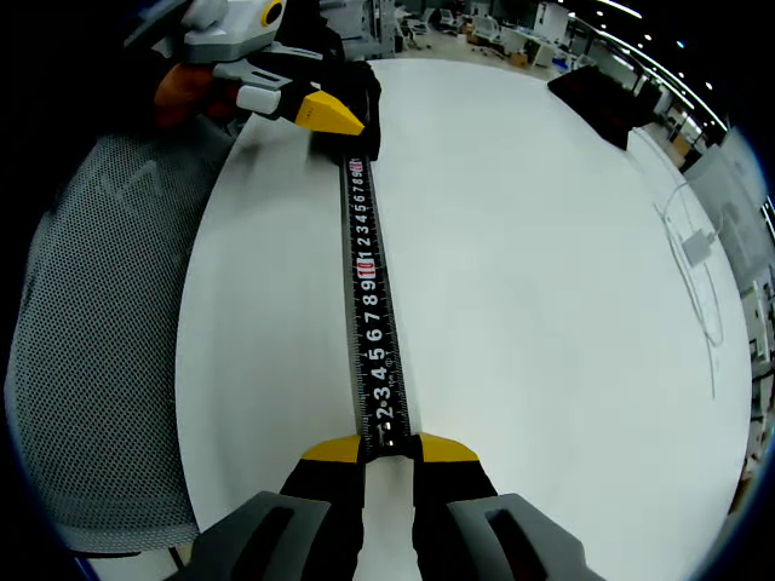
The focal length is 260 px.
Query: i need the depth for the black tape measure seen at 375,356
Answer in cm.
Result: 11.9
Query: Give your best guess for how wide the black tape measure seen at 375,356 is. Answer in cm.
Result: 2.3
